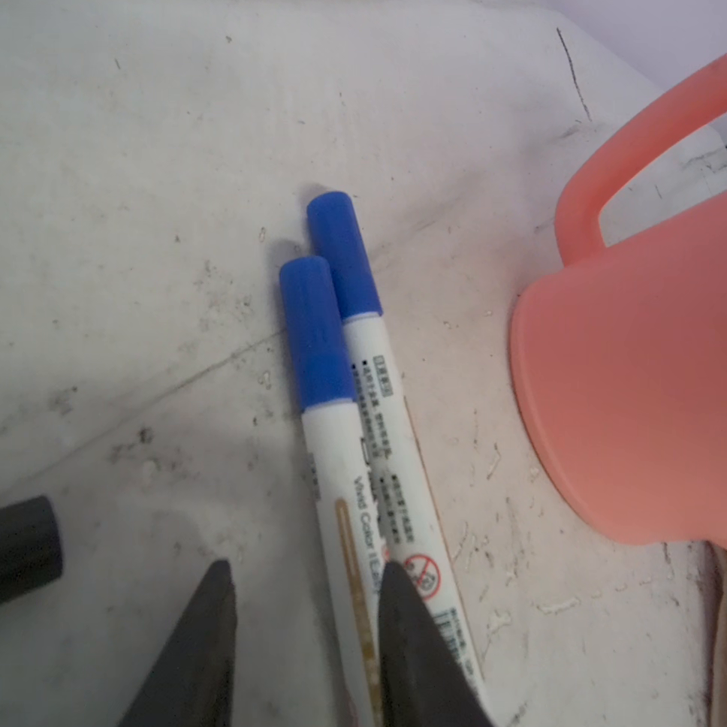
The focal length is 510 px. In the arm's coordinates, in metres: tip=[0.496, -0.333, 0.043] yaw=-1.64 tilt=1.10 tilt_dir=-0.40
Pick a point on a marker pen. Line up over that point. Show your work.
Marker pen: at (347, 509)
Spot straight below the gripper: (271, 600)
Gap right in the image: about 0.012 m
Gap up in the image: about 0.016 m
Image right, in the arm's axes = (cos(yaw), sin(yaw)) = (cos(-1.64), sin(-1.64)) = (-0.069, -0.998)
Image up, in the arm's axes = (-sin(yaw), cos(yaw)) = (0.998, -0.069)
Move = gap right * image right + gap up * image up = 0.012 * (-0.069, -0.998) + 0.016 * (0.998, -0.069) = (0.015, -0.013) m
Target = tip + move = (0.496, -0.333) + (0.015, -0.013) = (0.511, -0.346) m
Distance to move = sqrt(0.015^2 + (-0.013)^2) = 0.01985 m
Lined up to begin with (within 0.02 m)? 0.01985 < 0.02, so yes
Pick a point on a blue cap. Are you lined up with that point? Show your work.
Blue cap: at (336, 237)
Spot straight below the gripper: (271, 600)
Gap right in the image: about 0.008 m
Gap up in the image: about 0.080 m
Image right, in the arm's axes = (cos(yaw), sin(yaw)) = (cos(-1.64), sin(-1.64)) = (-0.069, -0.998)
Image up, in the arm's axes = (-sin(yaw), cos(yaw)) = (0.998, -0.069)
Move = gap right * image right + gap up * image up = 0.008 * (-0.069, -0.998) + 0.080 * (0.998, -0.069) = (0.079, -0.014) m
Target = tip + move = (0.496, -0.333) + (0.079, -0.014) = (0.575, -0.347) m
Distance to move = sqrt(0.079^2 + (-0.014)^2) = 0.080 m
Lined up (within 0.02 m)? 0.080 >= 0.02, so no
